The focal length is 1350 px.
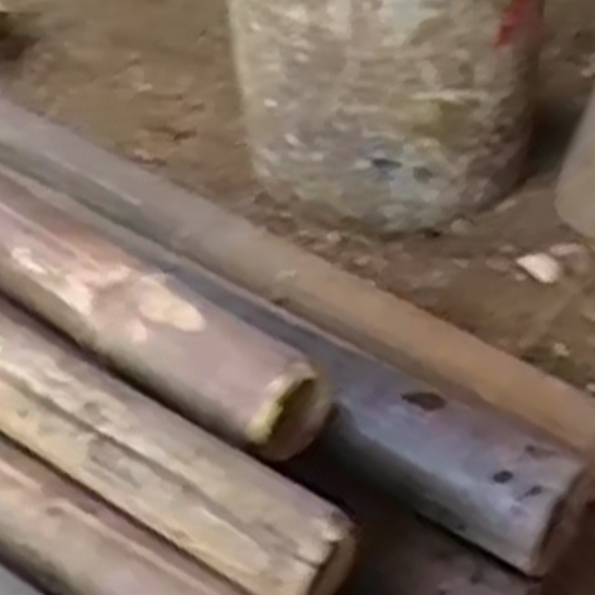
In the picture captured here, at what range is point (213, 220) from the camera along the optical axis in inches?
42.11

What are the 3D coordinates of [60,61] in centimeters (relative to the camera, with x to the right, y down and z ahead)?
(-24.1, -23.9, 136.8)

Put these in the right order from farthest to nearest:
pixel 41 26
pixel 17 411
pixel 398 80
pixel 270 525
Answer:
1. pixel 41 26
2. pixel 398 80
3. pixel 17 411
4. pixel 270 525

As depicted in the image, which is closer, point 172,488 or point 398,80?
point 172,488

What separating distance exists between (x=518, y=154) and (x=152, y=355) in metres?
0.48

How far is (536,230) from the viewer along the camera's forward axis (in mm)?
1154

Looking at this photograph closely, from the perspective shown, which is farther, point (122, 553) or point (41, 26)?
point (41, 26)

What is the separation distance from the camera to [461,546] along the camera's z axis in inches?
32.49

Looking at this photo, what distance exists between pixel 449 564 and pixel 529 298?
13.31 inches

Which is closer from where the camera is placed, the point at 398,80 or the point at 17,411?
the point at 17,411

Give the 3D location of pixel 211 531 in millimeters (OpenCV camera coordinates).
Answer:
(-46, 125, 741)

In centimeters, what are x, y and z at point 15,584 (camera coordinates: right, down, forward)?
(-15.2, 15.4, 74.8)

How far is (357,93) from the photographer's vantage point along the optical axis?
3.546 feet

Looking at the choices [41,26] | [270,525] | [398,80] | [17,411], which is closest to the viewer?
[270,525]

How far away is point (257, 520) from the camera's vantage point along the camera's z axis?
72.2 cm

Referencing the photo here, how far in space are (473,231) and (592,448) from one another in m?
0.31

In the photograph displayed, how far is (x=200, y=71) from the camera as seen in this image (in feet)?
4.42

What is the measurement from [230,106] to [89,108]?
137mm

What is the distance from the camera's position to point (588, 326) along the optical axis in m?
1.07

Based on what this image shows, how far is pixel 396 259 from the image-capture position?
1.15 metres

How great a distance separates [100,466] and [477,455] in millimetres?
222

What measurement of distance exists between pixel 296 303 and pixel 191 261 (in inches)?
3.85

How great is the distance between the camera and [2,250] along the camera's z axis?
0.89 metres
